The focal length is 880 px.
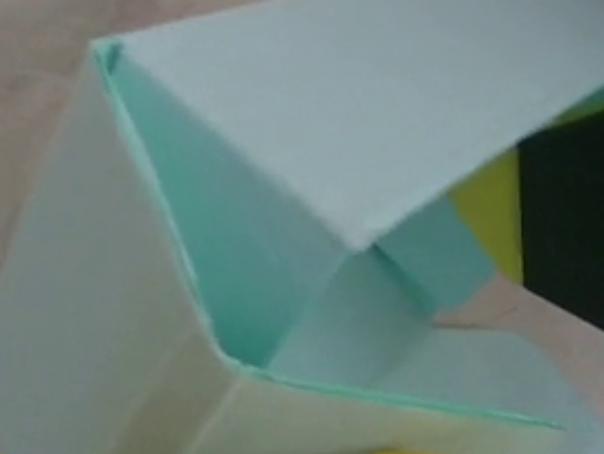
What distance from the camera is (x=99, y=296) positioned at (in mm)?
100

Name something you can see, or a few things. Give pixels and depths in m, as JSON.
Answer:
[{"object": "paper box", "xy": [372, 110], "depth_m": 0.110}]

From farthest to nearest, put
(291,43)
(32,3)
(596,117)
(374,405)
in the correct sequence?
(32,3), (596,117), (291,43), (374,405)

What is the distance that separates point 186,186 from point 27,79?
0.160m

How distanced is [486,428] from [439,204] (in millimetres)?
144

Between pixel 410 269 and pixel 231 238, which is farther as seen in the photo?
pixel 410 269

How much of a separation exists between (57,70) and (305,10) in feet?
0.472

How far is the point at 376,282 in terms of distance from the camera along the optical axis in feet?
0.861

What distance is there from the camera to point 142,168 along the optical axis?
0.094 m

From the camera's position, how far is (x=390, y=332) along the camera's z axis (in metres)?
0.259

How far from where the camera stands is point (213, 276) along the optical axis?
0.101m

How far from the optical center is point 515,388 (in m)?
0.281

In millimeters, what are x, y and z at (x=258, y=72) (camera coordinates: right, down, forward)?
(-5, -19, 108)

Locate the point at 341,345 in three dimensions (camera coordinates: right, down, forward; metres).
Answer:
(0.010, 0.032, 0.243)

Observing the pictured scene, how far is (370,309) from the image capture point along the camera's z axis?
0.257 meters

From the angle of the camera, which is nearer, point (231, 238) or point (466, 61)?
point (231, 238)

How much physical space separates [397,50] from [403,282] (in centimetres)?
15.2

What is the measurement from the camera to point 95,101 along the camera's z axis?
104mm
